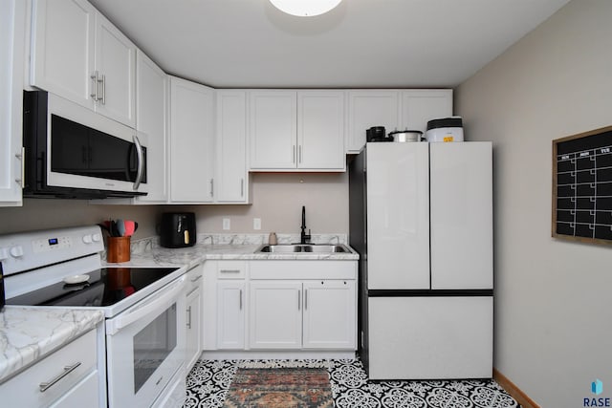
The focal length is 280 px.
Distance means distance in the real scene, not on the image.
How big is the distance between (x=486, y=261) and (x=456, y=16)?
1.57m

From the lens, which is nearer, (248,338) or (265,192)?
(248,338)

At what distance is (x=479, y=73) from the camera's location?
2.24 metres

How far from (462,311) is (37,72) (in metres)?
2.68

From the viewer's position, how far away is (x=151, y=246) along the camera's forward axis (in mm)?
2527

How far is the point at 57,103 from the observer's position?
1164 millimetres

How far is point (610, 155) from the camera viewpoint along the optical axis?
129 centimetres

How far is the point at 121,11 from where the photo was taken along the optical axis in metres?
1.56

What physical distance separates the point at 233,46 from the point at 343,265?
1771 mm

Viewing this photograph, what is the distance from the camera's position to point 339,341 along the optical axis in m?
2.27

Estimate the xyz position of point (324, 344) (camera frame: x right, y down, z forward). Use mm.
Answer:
(149, 1120, 2264)

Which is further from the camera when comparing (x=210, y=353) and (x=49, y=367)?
(x=210, y=353)

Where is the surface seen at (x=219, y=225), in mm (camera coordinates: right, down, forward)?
(-884, 225, 2900)

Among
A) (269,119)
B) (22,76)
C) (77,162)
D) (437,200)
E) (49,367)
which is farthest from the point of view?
(269,119)

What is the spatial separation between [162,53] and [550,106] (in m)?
2.47

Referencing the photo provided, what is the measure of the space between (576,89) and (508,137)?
49 centimetres

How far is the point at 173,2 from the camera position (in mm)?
1485

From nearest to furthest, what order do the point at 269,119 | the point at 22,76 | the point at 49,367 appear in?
the point at 49,367, the point at 22,76, the point at 269,119

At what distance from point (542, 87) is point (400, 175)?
3.06ft

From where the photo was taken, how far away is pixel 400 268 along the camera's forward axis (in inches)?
79.7

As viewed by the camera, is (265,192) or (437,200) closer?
(437,200)

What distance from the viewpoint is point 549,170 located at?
5.32ft

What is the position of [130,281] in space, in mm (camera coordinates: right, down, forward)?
(-913, 403, 1478)
